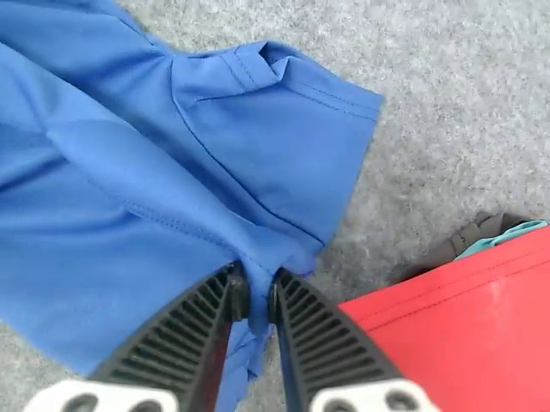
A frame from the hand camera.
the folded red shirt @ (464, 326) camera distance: 19cm.
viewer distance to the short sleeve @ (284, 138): 20cm.
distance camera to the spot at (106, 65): 19cm.
